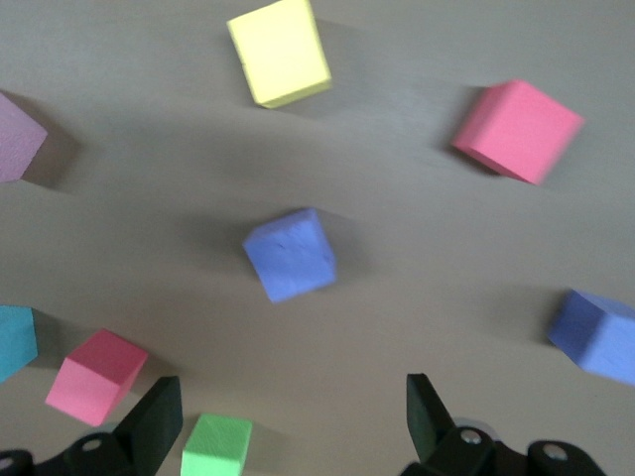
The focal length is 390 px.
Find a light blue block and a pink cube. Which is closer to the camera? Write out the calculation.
Light blue block: at (18, 347), depth ≈ 40.5 cm
Pink cube: at (517, 131), depth ≈ 29.5 cm
Depths: 29.5 < 40.5
Closer to the camera: pink cube
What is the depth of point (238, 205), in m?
0.381
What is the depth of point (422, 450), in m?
0.127
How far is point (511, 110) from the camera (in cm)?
29.2
